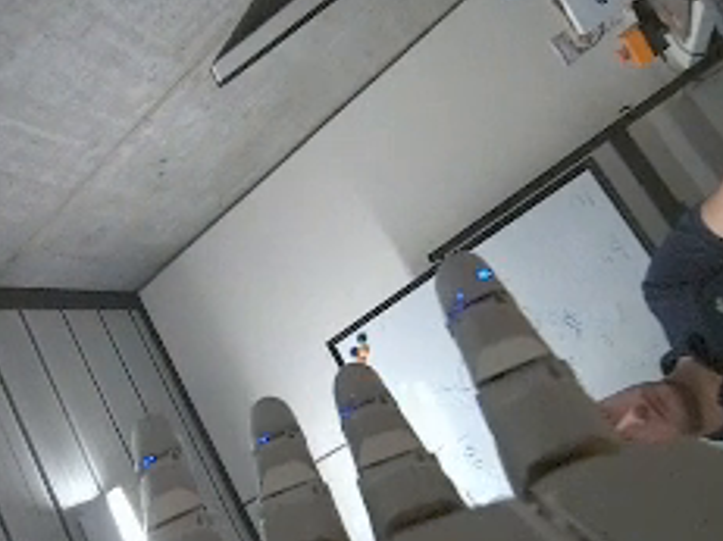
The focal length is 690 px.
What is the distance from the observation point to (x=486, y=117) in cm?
206.4

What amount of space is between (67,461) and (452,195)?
1.22 metres

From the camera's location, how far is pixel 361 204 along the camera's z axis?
7.026 feet

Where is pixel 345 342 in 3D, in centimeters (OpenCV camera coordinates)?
(-5.2, 18.2, 193.8)

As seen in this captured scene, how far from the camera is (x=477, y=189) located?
2044 mm

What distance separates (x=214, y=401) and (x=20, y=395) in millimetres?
733

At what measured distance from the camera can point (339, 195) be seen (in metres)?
2.17

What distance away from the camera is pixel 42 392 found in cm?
167.5

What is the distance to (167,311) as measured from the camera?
231.6 cm

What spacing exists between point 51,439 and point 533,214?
49.49 inches

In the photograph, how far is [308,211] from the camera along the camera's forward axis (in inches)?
86.38

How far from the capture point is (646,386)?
129.2cm

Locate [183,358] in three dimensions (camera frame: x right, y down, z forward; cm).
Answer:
(-59.6, 26.7, 227.4)

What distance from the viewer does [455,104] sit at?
2092mm

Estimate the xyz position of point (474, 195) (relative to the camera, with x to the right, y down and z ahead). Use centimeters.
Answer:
(26.8, -17.0, 204.4)
